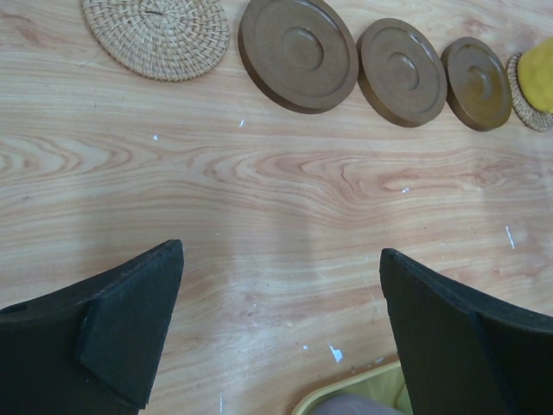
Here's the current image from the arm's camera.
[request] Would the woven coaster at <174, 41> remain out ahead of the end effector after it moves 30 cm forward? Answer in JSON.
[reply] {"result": false}
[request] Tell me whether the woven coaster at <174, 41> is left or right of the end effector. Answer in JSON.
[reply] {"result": "left"}
